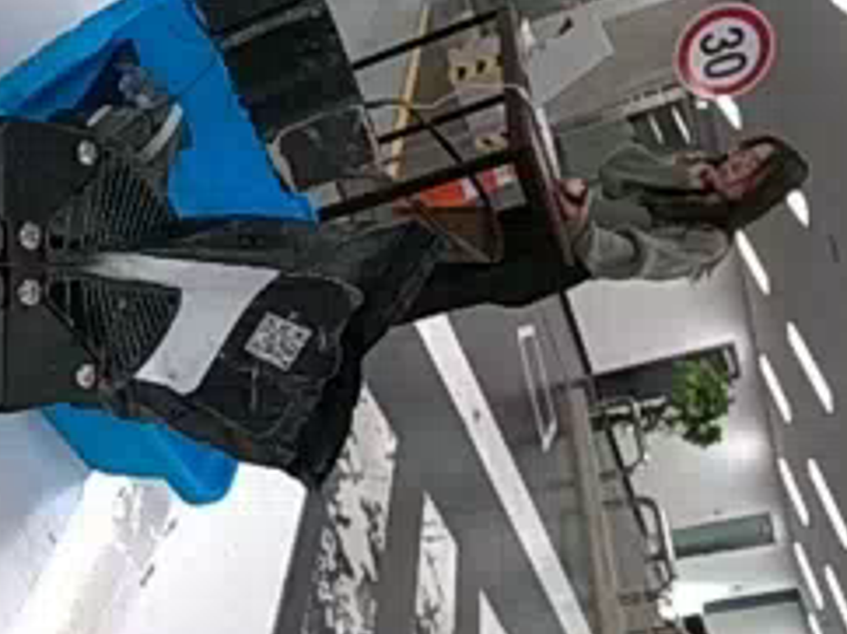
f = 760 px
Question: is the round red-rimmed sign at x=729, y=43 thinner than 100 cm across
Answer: Yep.

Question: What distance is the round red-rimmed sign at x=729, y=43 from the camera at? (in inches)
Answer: About 136.0 in.

